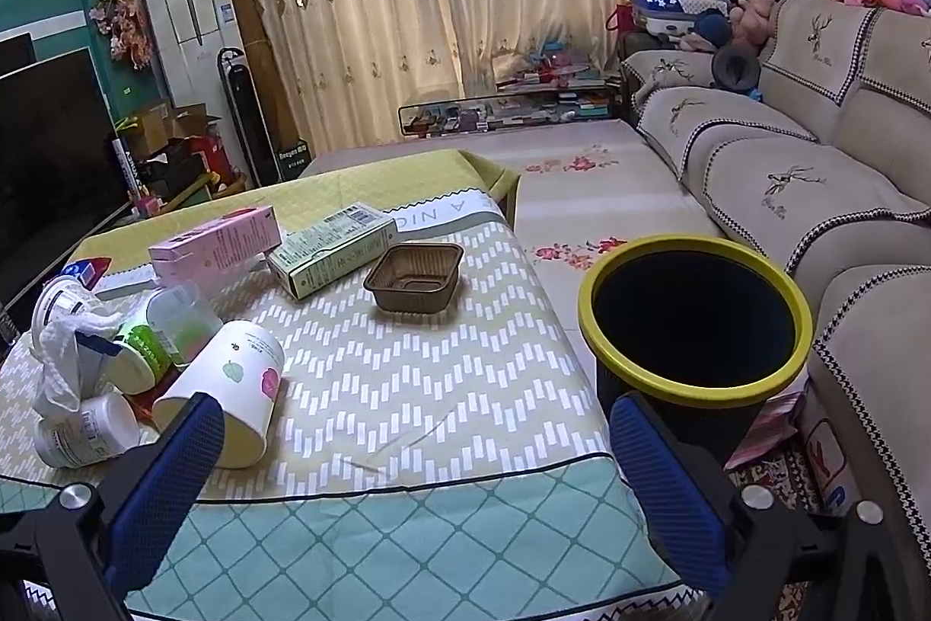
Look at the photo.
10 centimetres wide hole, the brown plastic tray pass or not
yes

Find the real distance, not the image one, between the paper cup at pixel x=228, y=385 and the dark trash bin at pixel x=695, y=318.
about 49.6 centimetres

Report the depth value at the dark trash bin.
about 48.2 centimetres

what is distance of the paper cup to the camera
about 26.4 centimetres

